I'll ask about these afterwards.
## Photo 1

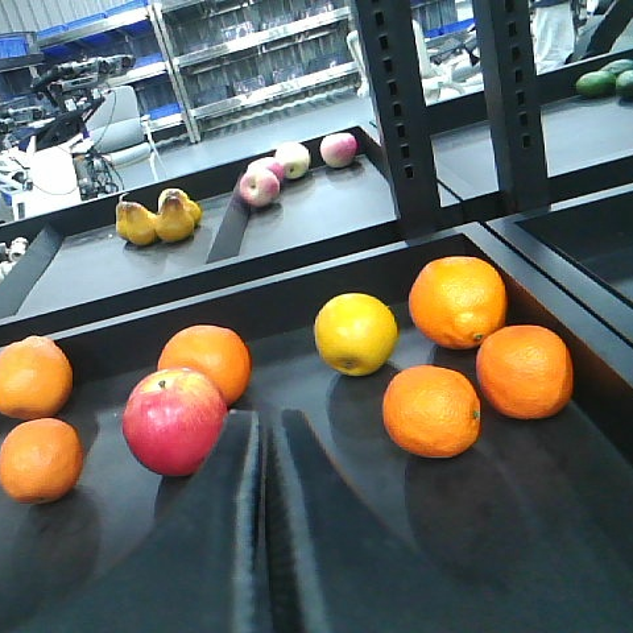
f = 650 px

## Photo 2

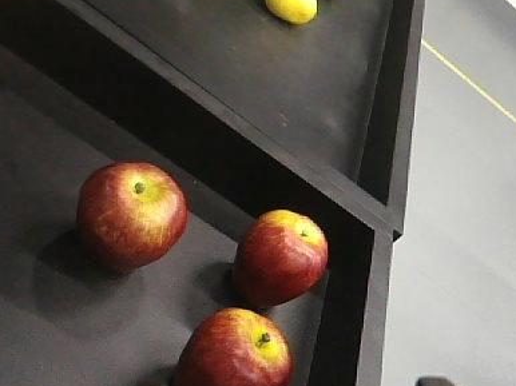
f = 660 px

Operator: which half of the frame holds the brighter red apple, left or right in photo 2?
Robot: left
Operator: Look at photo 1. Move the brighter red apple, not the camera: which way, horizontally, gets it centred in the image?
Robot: right
